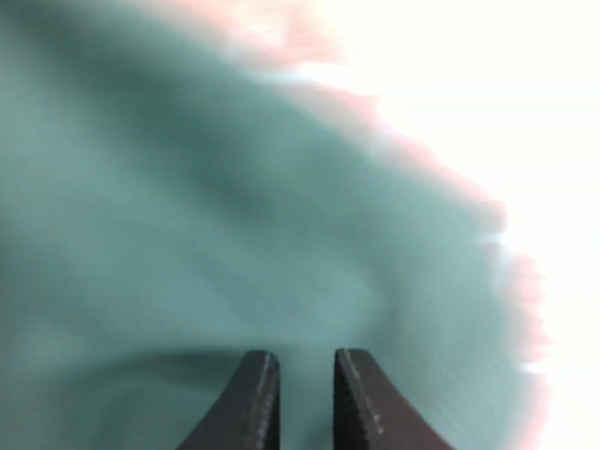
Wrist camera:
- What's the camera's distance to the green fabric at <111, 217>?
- 6.1 inches
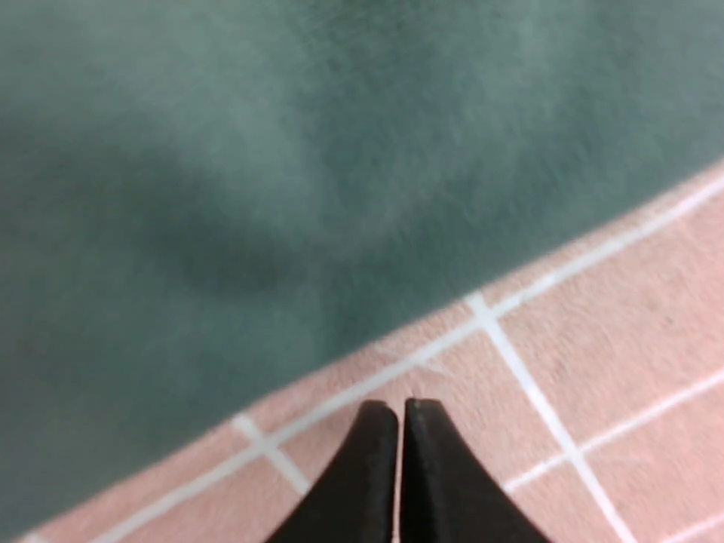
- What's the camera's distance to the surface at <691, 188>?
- 4.3 inches
